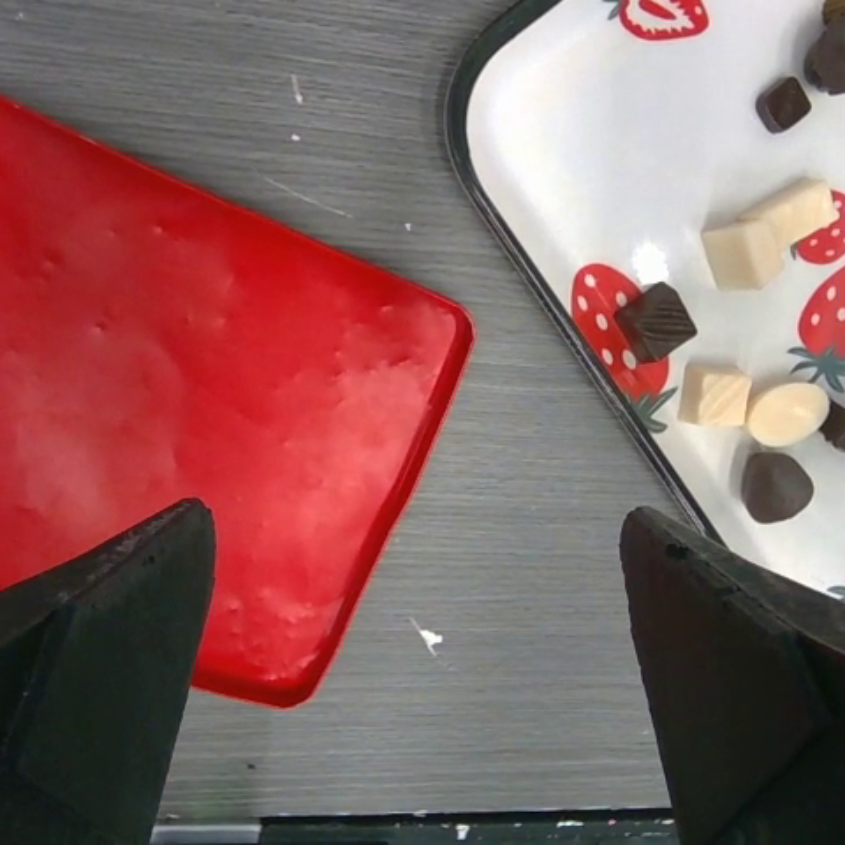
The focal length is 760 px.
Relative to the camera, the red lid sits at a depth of 30 cm.
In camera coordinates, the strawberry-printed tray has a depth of 31 cm.
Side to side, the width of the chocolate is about 3 cm.
